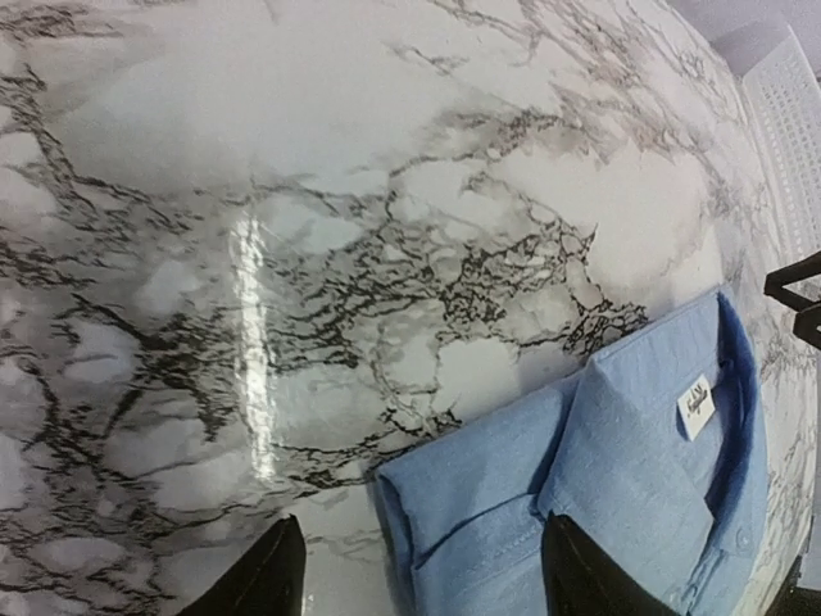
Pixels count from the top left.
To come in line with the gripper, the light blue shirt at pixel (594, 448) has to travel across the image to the left.
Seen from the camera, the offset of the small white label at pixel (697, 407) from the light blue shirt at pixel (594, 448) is 6 centimeters right, 0 centimeters up and 4 centimeters forward.
